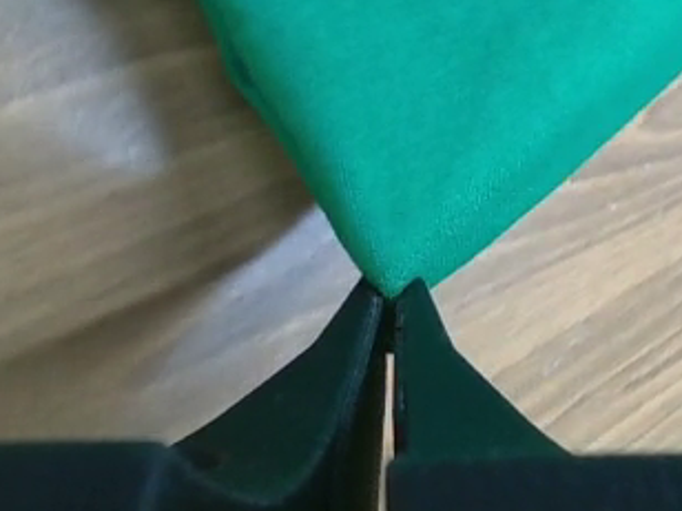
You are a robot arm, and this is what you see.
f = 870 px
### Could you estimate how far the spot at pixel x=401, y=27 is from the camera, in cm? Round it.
16cm

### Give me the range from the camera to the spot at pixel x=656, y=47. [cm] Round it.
19cm

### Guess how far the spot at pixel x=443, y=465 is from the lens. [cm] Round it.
3cm

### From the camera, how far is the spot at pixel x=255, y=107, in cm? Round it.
16cm

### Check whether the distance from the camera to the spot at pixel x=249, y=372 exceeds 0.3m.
Nope

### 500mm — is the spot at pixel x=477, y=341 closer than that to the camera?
Yep

